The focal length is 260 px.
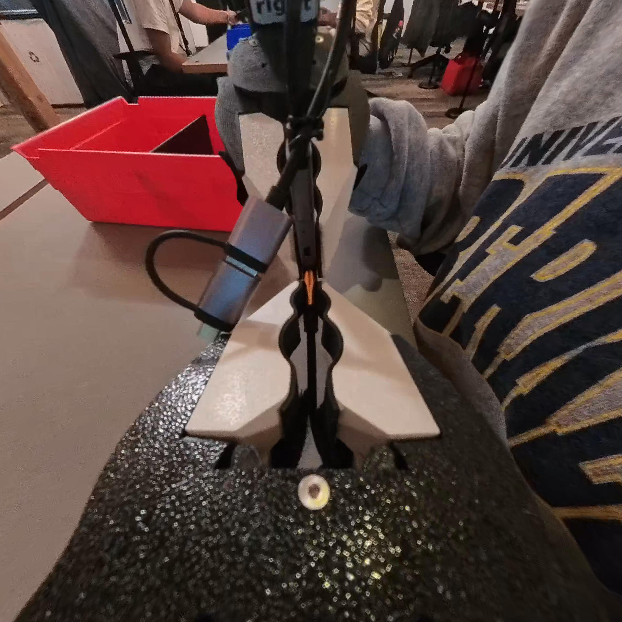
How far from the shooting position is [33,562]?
159 mm

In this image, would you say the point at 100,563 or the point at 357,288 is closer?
the point at 100,563

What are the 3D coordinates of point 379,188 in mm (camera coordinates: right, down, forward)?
(69, -124, 262)

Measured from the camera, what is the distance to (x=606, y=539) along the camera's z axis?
0.129 meters

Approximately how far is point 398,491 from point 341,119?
0.585 ft

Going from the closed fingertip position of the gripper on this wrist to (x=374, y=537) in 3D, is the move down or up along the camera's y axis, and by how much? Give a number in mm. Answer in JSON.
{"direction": "down", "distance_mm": 54}

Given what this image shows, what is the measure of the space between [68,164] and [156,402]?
0.388 m

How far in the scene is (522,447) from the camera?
0.524 feet

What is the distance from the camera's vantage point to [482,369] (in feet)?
0.625

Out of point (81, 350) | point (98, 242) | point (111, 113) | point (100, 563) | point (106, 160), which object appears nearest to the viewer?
point (100, 563)

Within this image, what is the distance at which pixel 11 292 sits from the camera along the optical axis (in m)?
0.302

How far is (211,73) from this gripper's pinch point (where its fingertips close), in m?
1.981

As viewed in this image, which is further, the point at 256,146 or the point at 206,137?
the point at 206,137

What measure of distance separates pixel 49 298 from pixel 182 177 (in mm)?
203

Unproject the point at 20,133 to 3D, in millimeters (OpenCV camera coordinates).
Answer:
(-3008, -1835, 2700)

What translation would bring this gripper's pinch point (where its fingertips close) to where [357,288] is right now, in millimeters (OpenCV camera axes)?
(51, -9, 138)

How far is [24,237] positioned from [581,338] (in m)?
0.602

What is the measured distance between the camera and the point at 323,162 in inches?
5.66

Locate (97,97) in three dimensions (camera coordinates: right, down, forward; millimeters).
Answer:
(-1297, -1297, 1584)

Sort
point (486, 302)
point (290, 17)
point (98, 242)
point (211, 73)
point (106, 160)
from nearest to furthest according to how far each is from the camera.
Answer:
point (290, 17) → point (486, 302) → point (106, 160) → point (98, 242) → point (211, 73)

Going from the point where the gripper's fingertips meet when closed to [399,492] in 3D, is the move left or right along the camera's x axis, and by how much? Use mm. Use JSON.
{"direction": "right", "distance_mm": 17}

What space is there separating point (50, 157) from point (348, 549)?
45.4 cm

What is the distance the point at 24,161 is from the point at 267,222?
0.767 m

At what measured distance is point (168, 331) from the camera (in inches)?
10.30

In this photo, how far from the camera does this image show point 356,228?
1.169 feet

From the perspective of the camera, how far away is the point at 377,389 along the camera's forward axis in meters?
0.075

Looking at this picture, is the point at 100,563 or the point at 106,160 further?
the point at 106,160
